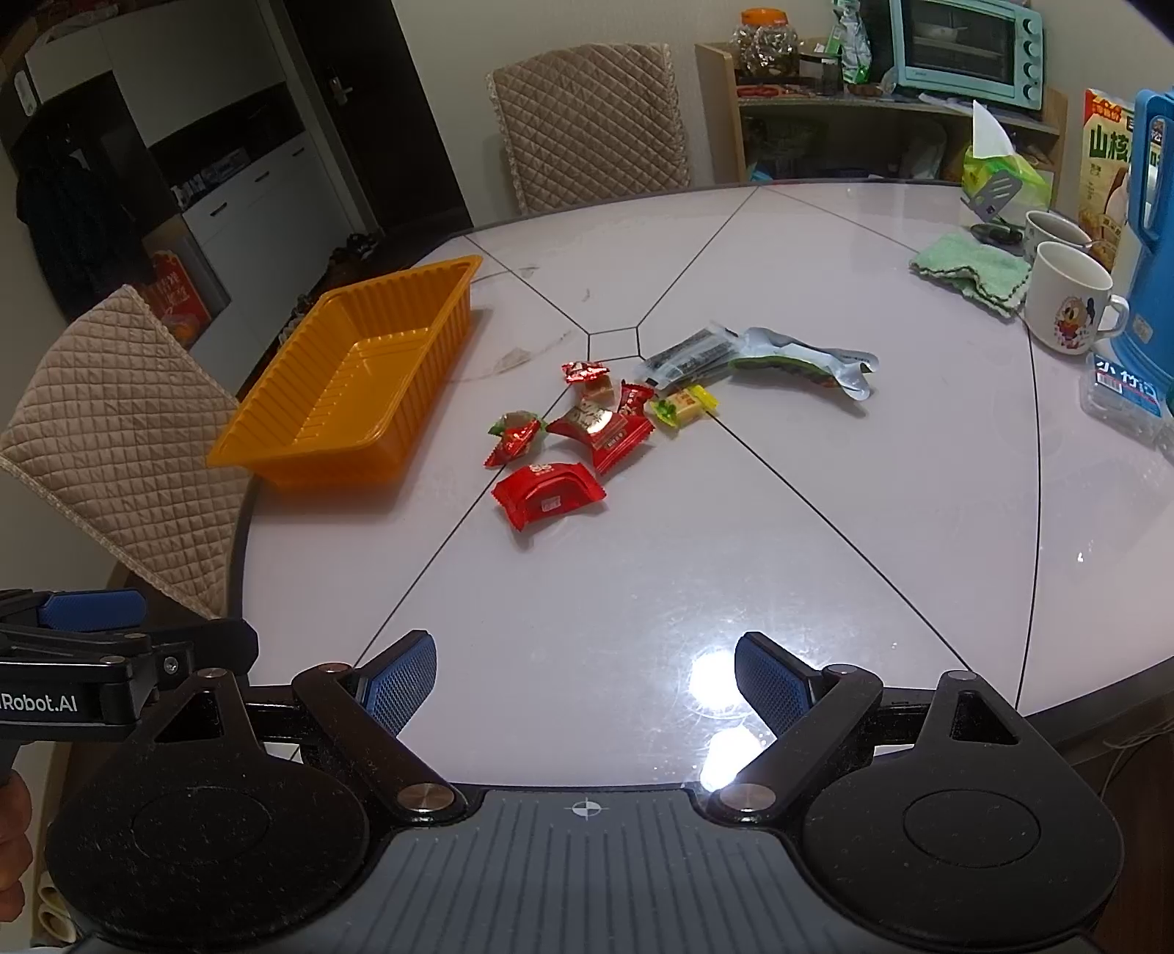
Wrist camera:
Quick one: depth of the red packet at (549, 492) in cm?
Answer: Around 35.4 cm
What is the length of the red packet at (549, 492) at its widest or tallest, whichever is longer in cm?
Answer: Around 6.4 cm
Let's figure out how wide the red packet at (549, 492) is. I need it in cm.
Answer: Around 3.6 cm
Please tell me whether the silver-green pouch at (804, 364) or the empty orange tray at (353, 382) is farther from the camera.
Answer: The empty orange tray
Between the silver-green pouch at (804, 364) and the empty orange tray at (353, 382), what's the distance in cm?
Answer: Around 44.4 cm
